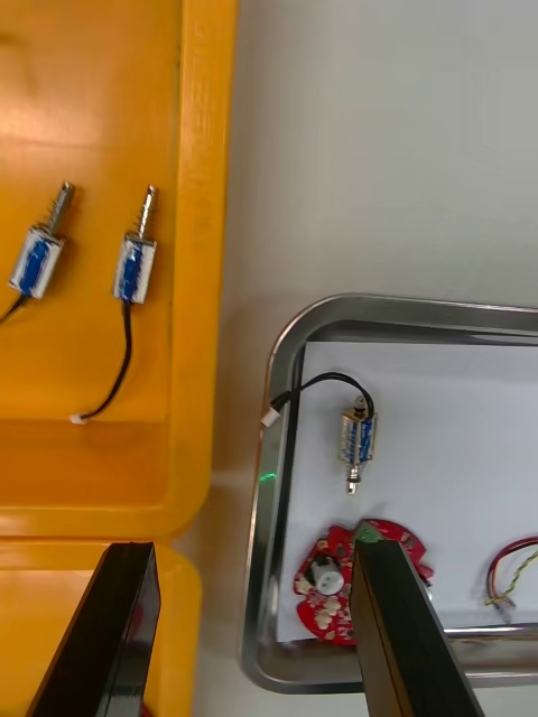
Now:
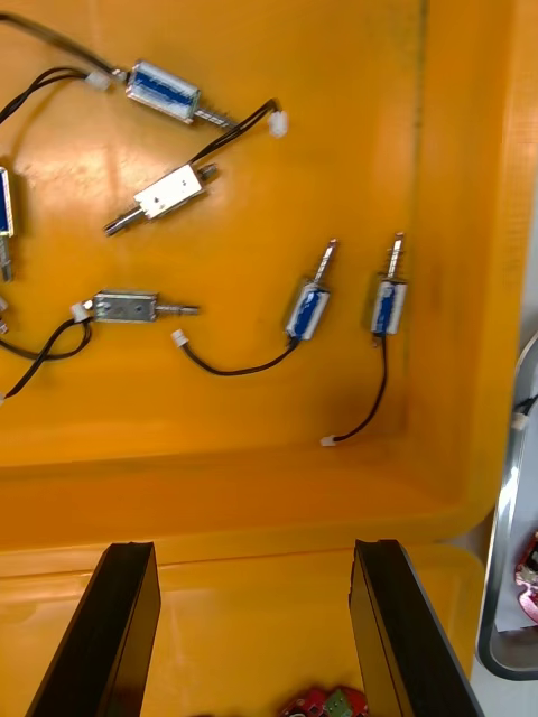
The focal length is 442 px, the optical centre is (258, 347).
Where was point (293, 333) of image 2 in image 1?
[17, 287]
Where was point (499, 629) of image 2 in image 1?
[278, 639]
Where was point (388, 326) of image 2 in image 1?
[134, 293]
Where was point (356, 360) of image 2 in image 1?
[110, 329]
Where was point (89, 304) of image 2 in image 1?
out of view
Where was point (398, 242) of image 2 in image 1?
[149, 197]
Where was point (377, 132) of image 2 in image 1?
[129, 66]
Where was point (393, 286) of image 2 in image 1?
[139, 247]
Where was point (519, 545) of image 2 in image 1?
[301, 552]
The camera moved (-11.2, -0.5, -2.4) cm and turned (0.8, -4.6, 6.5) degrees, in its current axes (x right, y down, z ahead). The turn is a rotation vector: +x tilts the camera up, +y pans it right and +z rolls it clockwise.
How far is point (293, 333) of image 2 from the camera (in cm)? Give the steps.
In image 1: (17, 287)
Lens distortion: small
Corrected for the turn = (17, 287) rotated by (-0.8, 4.6, -6.5) degrees = (57, 320)
Parallax in x = 57 - 293 = -236 px
Pixels from centre = 57 - 258 = -201 px
Depth = (focal length * move right - pixels from centre * move ahead) / parallax = (442 * (-11.2) - (-201) * (-2.4)) / (-236) = (-4950.4 - 482.4) / (-236) = -5432.8 / (-236) = 23.0 cm
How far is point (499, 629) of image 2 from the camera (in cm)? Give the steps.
In image 1: (278, 639)
Lens distortion: small
Corrected for the turn = (278, 639) rotated by (-0.8, 4.6, -6.5) degrees = (348, 645)
Parallax in x = 348 - 499 = -151 px
Pixels from centre = 348 - 258 = 90 px
Depth = (focal length * move right - pixels from centre * move ahead) / parallax = (442 * (-11.2) - 90 * (-2.4)) / (-151) = (-4950.4 - (-216)) / (-151) = -4734.4 / (-151) = 31.4 cm
